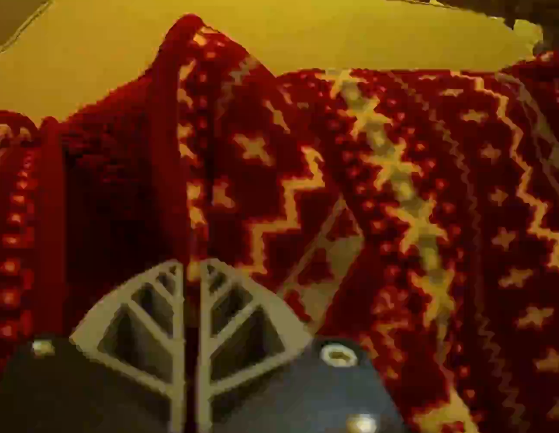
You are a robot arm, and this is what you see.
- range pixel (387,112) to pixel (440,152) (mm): 26
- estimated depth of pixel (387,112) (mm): 177
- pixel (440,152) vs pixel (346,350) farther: pixel (440,152)
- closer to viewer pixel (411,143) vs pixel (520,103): pixel (411,143)
